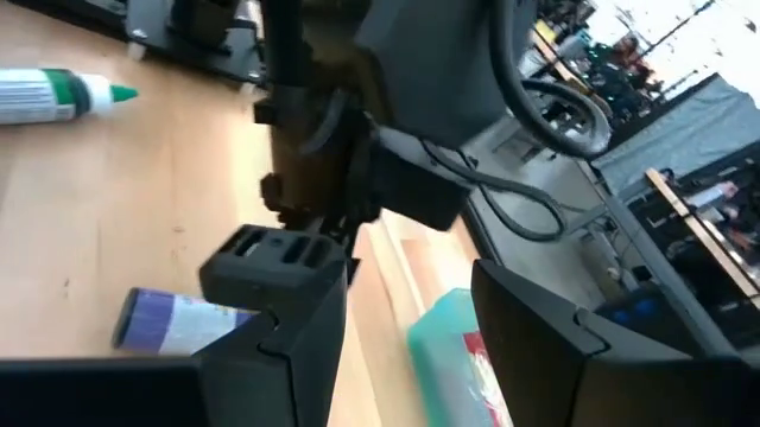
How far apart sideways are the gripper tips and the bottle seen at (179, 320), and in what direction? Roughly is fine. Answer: left: 126 mm
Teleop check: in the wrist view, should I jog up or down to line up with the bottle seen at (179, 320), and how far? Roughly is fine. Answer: down: 82 mm
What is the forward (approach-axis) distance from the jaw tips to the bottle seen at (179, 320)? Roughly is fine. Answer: 90 mm
